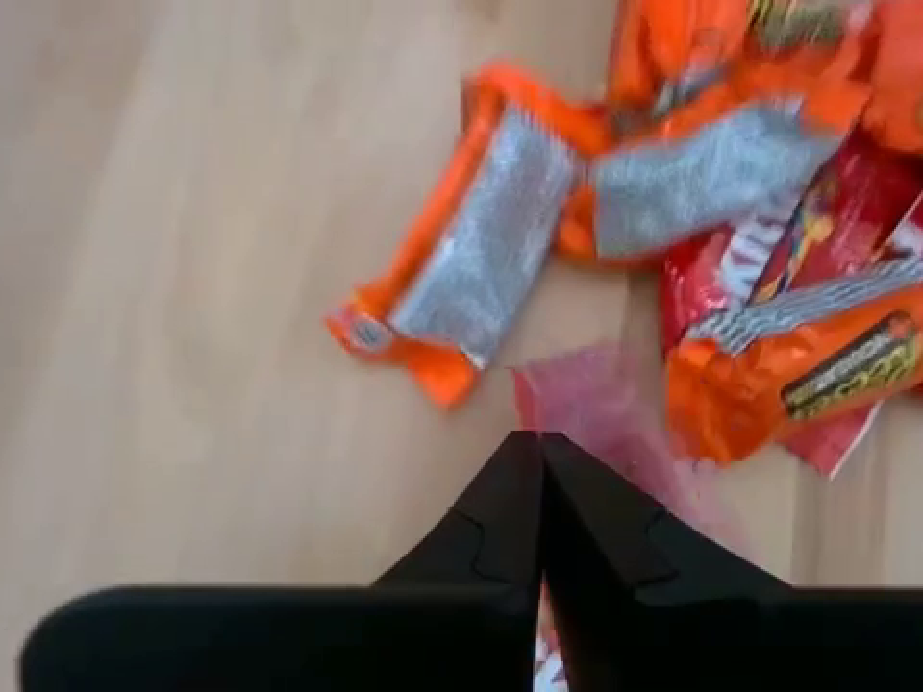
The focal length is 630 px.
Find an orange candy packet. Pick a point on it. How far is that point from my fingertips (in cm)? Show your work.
Where the fingertips would meet: at (547, 460), depth ~ 11.0 cm
Orange candy packet: at (795, 358), depth ~ 13.6 cm
Forward = object depth - fingertip depth = 13.6 - 11.0 = 2.6 cm
Right of the fingertips ~ 5.7 cm
Down from the fingertips ~ -1.8 cm
Distance = sqrt(forward**2 + right**2 + down**2) = sqrt(2.6**2 + 5.7**2 + (-1.8)**2) = 6.5 cm
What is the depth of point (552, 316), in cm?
16.0
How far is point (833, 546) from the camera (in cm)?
14.9
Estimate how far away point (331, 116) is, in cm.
17.2
